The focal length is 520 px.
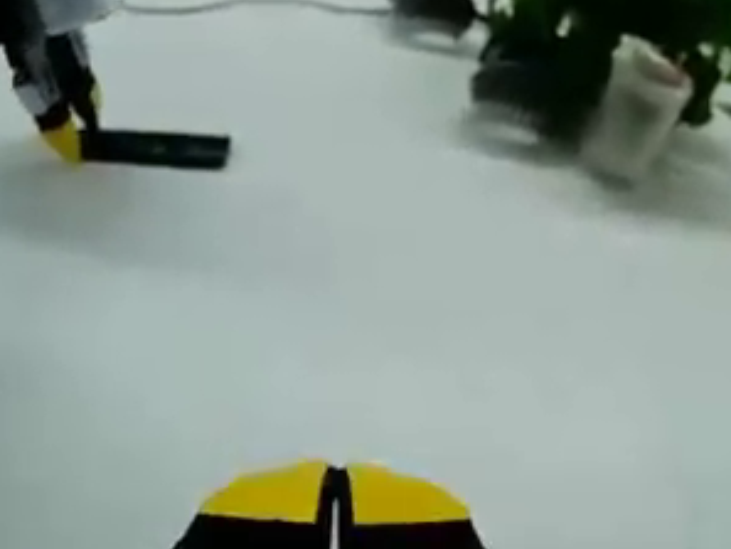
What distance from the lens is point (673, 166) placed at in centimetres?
53.8

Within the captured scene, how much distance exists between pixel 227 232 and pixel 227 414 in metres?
0.14

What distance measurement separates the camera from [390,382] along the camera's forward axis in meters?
0.31

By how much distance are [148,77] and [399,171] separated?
0.979ft

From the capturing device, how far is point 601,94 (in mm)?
444

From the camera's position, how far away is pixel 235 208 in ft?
1.26

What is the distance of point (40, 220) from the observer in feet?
1.13

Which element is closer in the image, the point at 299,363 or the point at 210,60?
the point at 299,363

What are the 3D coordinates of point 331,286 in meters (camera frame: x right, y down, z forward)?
(-0.023, 0.008, 0.348)

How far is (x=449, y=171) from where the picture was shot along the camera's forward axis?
17.99 inches

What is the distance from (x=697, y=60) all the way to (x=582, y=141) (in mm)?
161

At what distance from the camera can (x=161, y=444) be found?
256mm

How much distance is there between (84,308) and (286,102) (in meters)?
0.30

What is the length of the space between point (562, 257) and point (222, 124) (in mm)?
324

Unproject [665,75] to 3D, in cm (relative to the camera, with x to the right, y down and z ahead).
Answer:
(27.2, -16.8, 38.5)

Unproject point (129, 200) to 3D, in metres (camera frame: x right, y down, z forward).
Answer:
(-0.184, -0.055, 0.374)

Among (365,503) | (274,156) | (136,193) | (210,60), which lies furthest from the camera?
(210,60)

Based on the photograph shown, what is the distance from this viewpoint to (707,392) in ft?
1.07

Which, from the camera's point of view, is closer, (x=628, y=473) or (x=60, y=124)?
(x=628, y=473)

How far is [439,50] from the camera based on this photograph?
2.112ft

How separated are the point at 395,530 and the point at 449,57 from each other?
644 millimetres

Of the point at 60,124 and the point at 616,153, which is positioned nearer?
the point at 60,124

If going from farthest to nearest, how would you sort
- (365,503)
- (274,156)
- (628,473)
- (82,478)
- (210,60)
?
(210,60) > (274,156) > (628,473) > (82,478) > (365,503)
